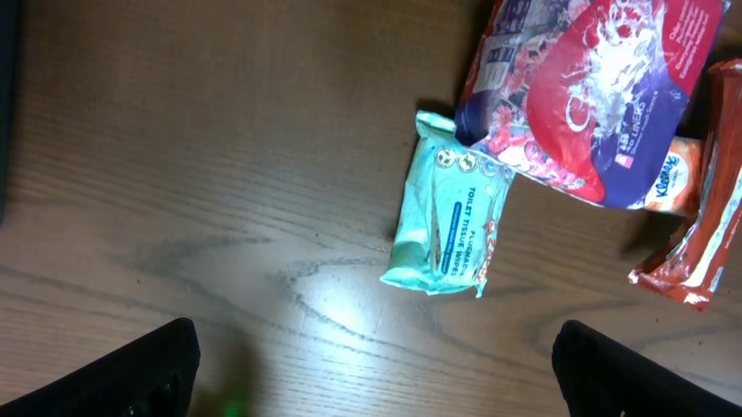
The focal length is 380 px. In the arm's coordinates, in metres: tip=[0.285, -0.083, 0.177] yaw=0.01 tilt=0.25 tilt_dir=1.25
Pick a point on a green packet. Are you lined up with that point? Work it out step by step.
Green packet: at (457, 184)
Spot straight below the gripper: (352, 197)
Error right in the image ≈ 0.068 m
Error up in the image ≈ 0.015 m
Image right, in the arm's axes = (cos(yaw), sin(yaw)) = (cos(0.01), sin(0.01)) = (1.000, 0.010)
Image up, in the arm's axes = (-sin(yaw), cos(yaw)) = (-0.010, 1.000)
Move = error right × image right + error up × image up = 0.068 × (1.000, 0.010) + 0.015 × (-0.010, 1.000) = (0.068, 0.016) m
Goal = tip + move = (0.285, -0.083) + (0.068, 0.016) = (0.353, -0.067) m
Length of the move = √(0.068² + 0.016²) = 0.070 m
Lined up (within 0.02 m)? 0.070 ≥ 0.02, so no
